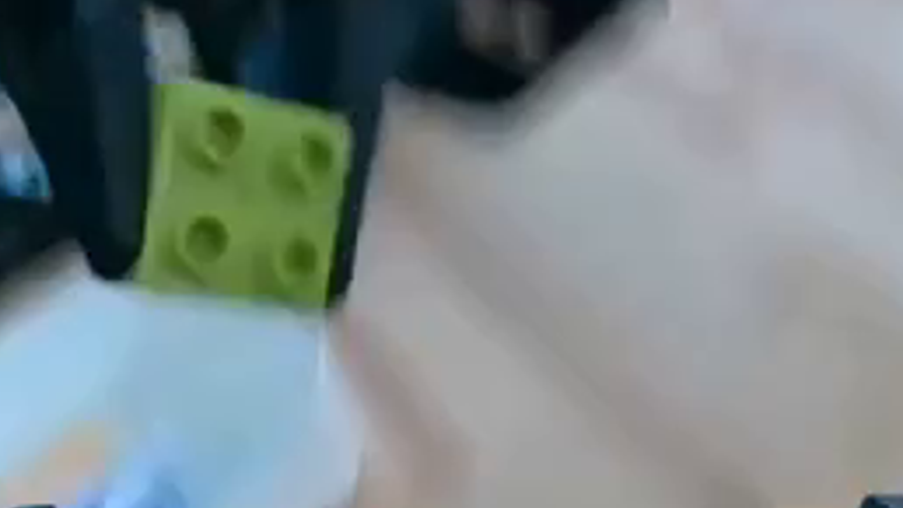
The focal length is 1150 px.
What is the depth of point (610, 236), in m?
0.546
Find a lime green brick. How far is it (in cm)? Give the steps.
Position in the image: (250, 152)
Endpoints: (232, 294), (257, 96)
Apparent size = √((257 - 232)² + (294 - 96)²) = 200 px
Physical size ≈ 3.0 cm
Depth = focal length × physical size / apparent size = 1150 × 3.0 / 200 = 17.2 cm
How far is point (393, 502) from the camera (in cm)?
47.9
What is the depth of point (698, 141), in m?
0.575
